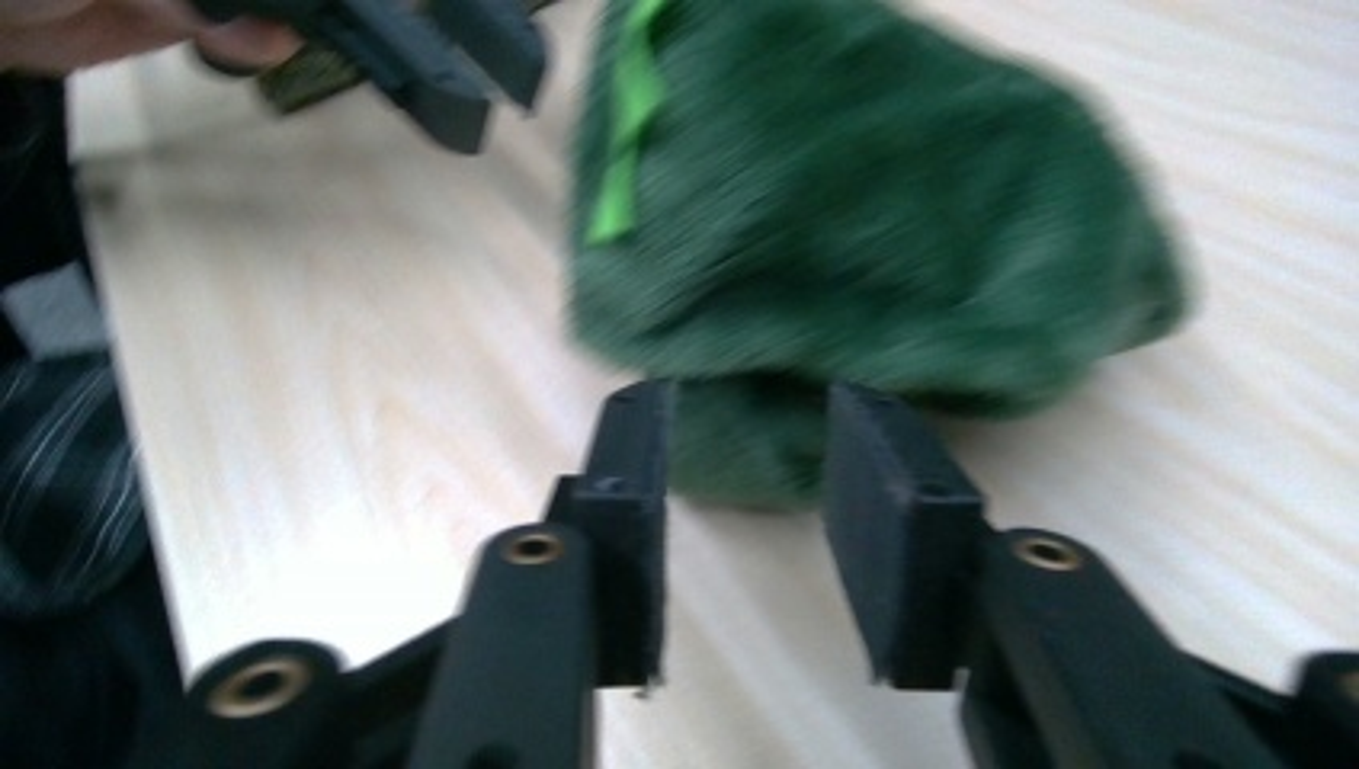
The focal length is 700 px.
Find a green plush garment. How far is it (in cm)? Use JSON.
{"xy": [889, 232], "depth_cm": 14.4}
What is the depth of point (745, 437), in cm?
15.1
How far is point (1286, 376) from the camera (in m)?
0.18
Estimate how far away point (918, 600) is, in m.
0.07
